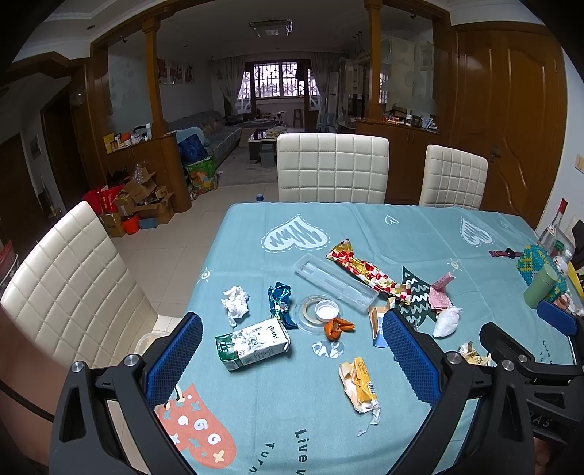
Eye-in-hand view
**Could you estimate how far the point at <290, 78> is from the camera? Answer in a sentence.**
The camera sees the point at <290, 78> at a depth of 178.6 inches.

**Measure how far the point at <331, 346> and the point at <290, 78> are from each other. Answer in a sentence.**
The Euclidean distance from the point at <331, 346> to the point at <290, 78> measures 242.1 inches.

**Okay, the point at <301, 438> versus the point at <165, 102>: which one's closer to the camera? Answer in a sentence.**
In the comparison between the point at <301, 438> and the point at <165, 102>, the closer to the camera is the point at <301, 438>.

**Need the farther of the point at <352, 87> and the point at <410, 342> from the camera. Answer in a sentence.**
Checking the point at <352, 87> against the point at <410, 342>, the farther from the camera turns out to be the point at <352, 87>.

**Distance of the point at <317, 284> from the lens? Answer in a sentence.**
Relative to the camera, the point at <317, 284> sits at a depth of 17.2 inches.

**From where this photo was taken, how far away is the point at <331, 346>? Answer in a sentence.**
Judging by eye, the point at <331, 346> is 13.3 inches from the camera.

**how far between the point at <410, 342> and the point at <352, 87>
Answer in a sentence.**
The point at <410, 342> and the point at <352, 87> sit about 196.0 inches from each other.

